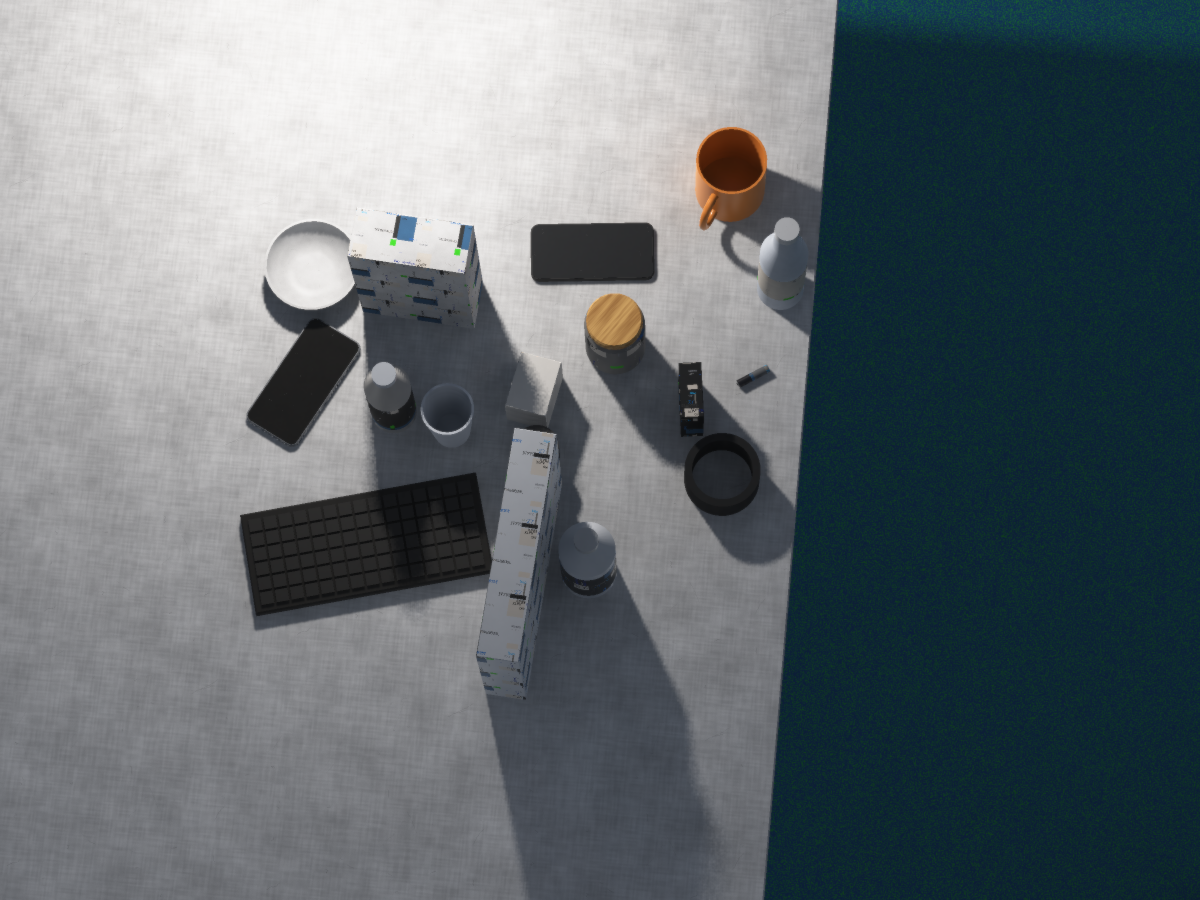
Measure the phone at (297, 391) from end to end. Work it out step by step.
Actual size ~ 15.9 cm
Opposite edges: (269, 433), (338, 330)
Size in the image = sqrt((338 - 269)**2 + (433 - 330)**2) = 124 px
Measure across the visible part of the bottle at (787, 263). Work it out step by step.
Actual size ~ 5.9 cm
Opposite edges: (759, 261), (806, 265)
Size in the image = sqrt((806 - 759)**2 + (265 - 261)**2) = 47 px
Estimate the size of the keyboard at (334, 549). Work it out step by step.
Actual size ~ 29.9 cm
Opposite edges: (248, 565), (484, 522)
Size in the image = sqrt((484 - 248)**2 + (565 - 522)**2) = 240 px
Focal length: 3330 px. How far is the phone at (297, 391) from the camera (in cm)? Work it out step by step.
Depth = focal length * actual size / size in the image = 3330 * 15.9 / 124 = 427.0 cm
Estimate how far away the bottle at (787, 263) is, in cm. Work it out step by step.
Depth = focal length * actual size / size in the image = 3330 * 5.9 / 47 = 418.0 cm
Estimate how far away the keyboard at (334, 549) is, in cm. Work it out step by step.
Depth = focal length * actual size / size in the image = 3330 * 29.9 / 240 = 414.9 cm
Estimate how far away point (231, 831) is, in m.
4.084
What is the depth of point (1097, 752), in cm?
474.6
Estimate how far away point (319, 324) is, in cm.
424.3
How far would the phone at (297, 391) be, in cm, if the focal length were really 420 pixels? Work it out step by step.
Depth = focal length * actual size / size in the image = 420 * 15.9 / 124 = 53.9 cm
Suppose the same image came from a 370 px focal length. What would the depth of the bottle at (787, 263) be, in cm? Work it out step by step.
Depth = focal length * actual size / size in the image = 370 * 5.9 / 47 = 46.4 cm
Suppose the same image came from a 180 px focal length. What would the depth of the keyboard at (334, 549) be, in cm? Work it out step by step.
Depth = focal length * actual size / size in the image = 180 * 29.9 / 240 = 22.4 cm
